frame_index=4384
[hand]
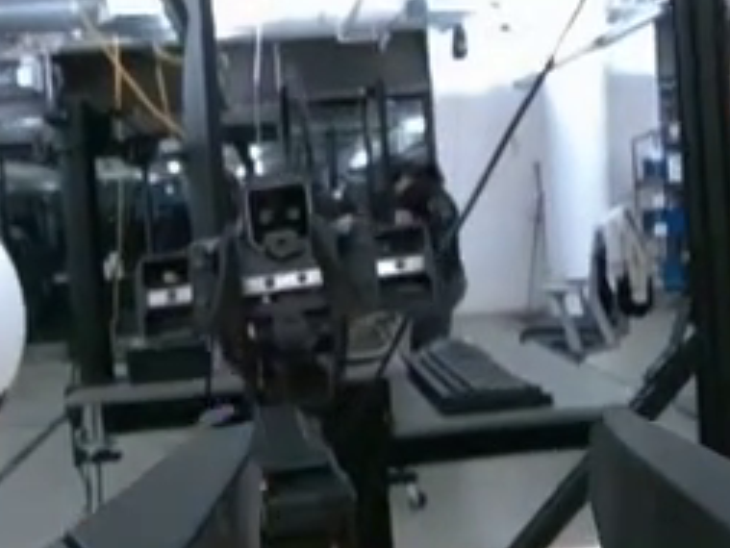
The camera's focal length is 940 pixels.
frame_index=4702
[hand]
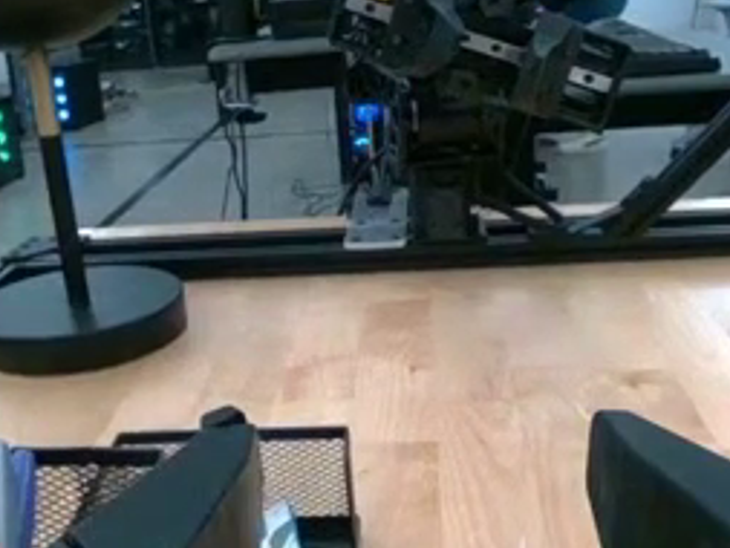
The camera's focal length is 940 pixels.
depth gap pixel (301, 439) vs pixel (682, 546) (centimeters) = 31.5
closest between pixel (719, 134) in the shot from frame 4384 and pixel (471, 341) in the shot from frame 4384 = pixel (719, 134) in the shot from frame 4384
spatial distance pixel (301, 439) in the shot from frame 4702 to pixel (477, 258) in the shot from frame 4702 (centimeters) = 38.9
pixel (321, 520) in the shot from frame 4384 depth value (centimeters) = 75.2
